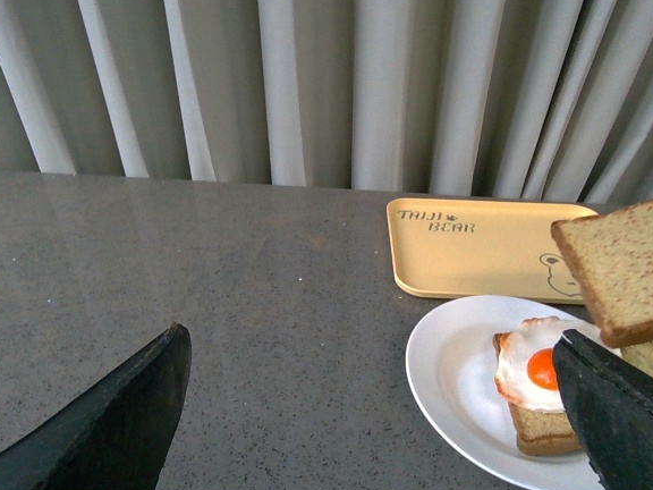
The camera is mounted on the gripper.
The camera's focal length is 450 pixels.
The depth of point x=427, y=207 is 0.68 meters.
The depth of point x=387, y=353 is 0.43 meters.
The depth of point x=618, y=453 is 0.08 meters.
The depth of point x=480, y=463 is 0.31 meters.
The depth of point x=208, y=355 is 0.42 meters.
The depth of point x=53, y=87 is 0.70 meters.
